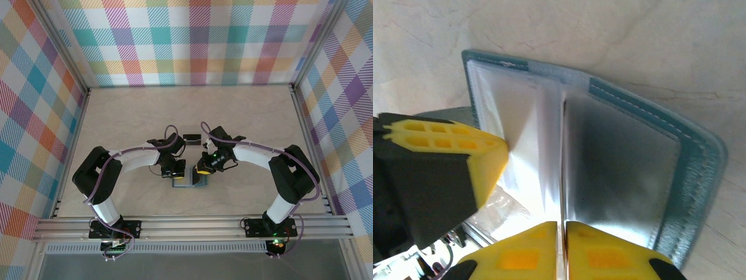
Input: Is the card holder at (691, 159) less than 6.1 inches out from the lens?
Output: Yes.
Input: What's the as-the-crow-flies distance from point (490, 45) to the card holder at (691, 159)?
Output: ~4.7 inches
Input: For this image, determine the depth of point (416, 173).
Output: Around 4.2 inches.
Input: Farther one, point (426, 5) or point (554, 16)?
Output: Point (426, 5), by depth.
Input: From where this photo was taken, how far away is point (452, 210)?
Output: 4.9 inches.
Input: Which lies at the greater depth: point (485, 58) or point (604, 182)?
Output: That's point (485, 58).
Input: Measure point (426, 5) to point (416, 173), straight line.
Output: About 4.9 inches, straight-line.
Input: For this image, determine the depth of point (490, 45).
Output: Maybe 5.5 inches.
